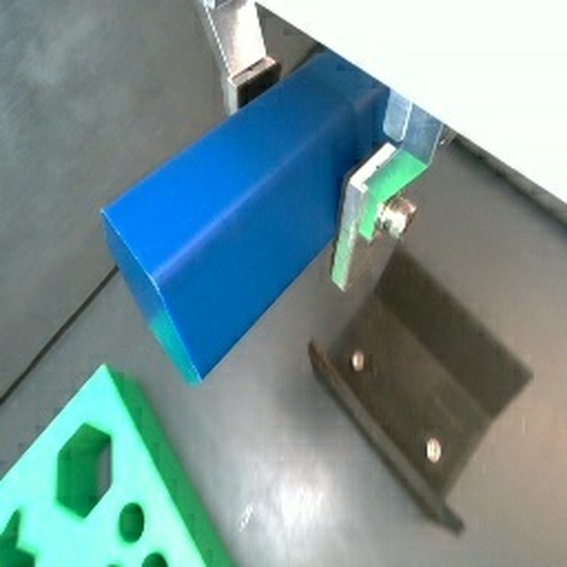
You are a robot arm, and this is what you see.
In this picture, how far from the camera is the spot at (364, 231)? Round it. 12 cm.
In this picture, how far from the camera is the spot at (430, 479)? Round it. 26 cm.
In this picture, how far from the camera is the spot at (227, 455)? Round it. 30 cm.
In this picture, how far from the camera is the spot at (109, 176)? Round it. 35 cm.
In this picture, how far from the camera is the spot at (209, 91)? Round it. 37 cm.
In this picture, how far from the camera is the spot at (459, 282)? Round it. 31 cm.
